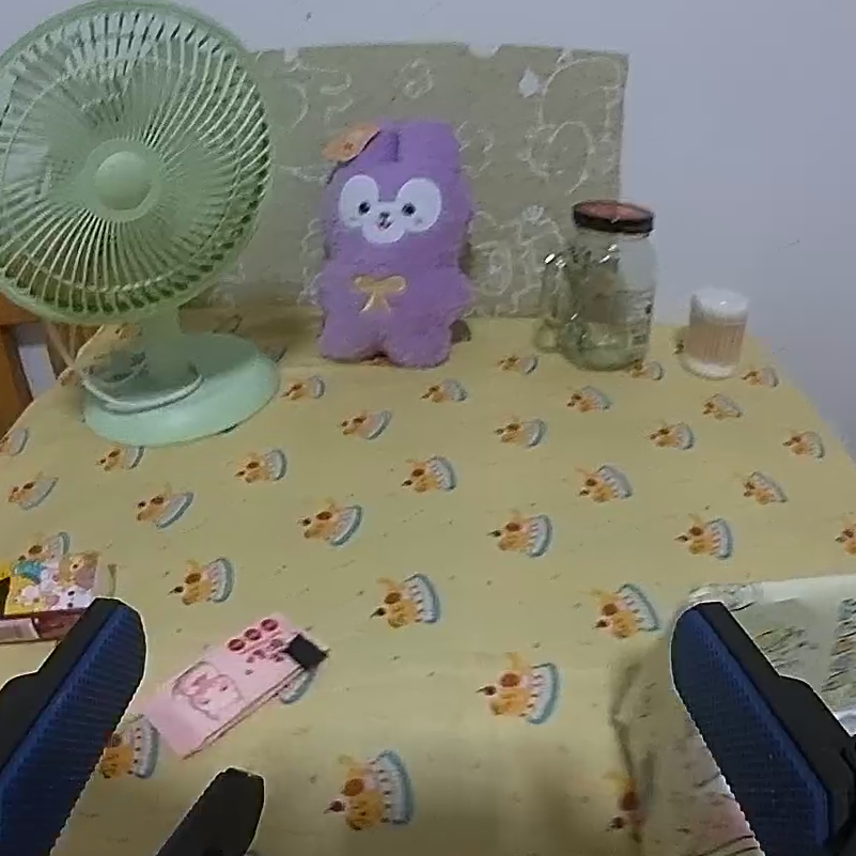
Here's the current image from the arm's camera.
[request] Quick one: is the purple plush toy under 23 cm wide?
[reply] Yes.
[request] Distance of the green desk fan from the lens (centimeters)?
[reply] 33.8 cm.
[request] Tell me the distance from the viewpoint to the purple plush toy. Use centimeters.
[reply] 55.6 cm.
